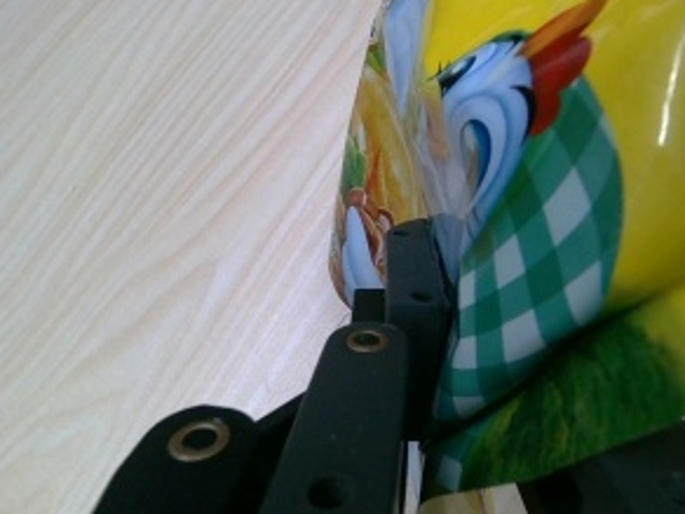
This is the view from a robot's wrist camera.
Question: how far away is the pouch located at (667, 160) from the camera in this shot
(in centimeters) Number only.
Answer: 4.4

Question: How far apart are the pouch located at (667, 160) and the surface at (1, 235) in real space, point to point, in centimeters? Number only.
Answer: 27.0

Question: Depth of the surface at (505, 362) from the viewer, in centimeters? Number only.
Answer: 6.3

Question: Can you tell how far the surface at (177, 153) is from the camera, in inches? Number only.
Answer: 9.0

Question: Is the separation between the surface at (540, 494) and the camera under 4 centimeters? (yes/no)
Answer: No.

